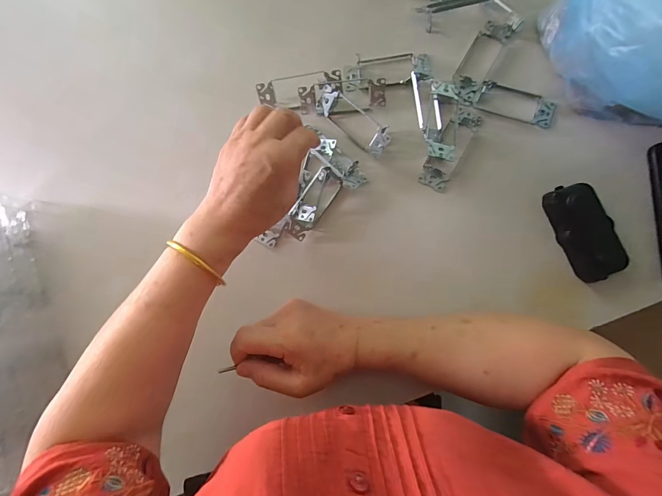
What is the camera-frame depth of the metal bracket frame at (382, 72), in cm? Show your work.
Opposite edges: (343, 73), (431, 68)
True size across the line of sight ≈ 11.0 cm
Apparent size = √((431 − 343)² + (73 − 68)²) = 88 px
Focal length ≈ 320 px
Depth = focal length × true size ÷ apparent size = 320 × 11.0 ÷ 88 = 40.0 cm
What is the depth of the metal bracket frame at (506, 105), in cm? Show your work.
Opposite edges: (455, 86), (555, 114)
True size across the line of sight ≈ 12.5 cm
Apparent size = √((555 − 455)² + (114 − 86)²) = 104 px
Depth = focal length × true size ÷ apparent size = 320 × 12.5 ÷ 104 = 38.5 cm
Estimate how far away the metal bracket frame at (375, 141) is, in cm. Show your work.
Opposite edges: (321, 94), (387, 145)
True size across the line of sight ≈ 10.4 cm
Apparent size = √((387 − 321)² + (145 − 94)²) = 83 px
Depth = focal length × true size ÷ apparent size = 320 × 10.4 ÷ 83 = 40.1 cm
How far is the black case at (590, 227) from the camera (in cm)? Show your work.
Opposite edges: (559, 185), (607, 278)
True size across the line of sight ≈ 11.7 cm
Apparent size = √((607 − 559)² + (278 − 185)²) = 105 px
Depth = focal length × true size ÷ apparent size = 320 × 11.7 ÷ 105 = 35.7 cm
